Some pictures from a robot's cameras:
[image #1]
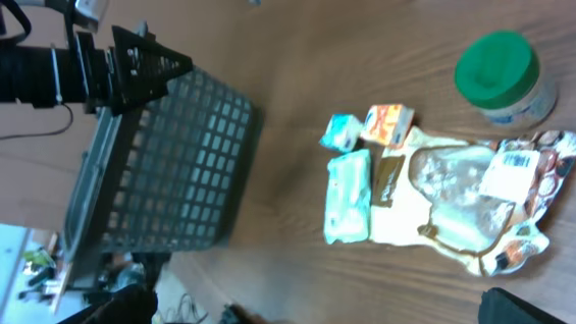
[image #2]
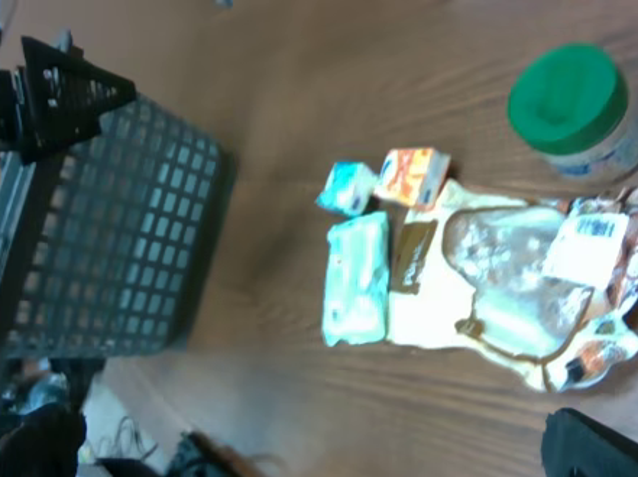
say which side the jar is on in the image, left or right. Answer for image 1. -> Right
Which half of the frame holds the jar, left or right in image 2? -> Right
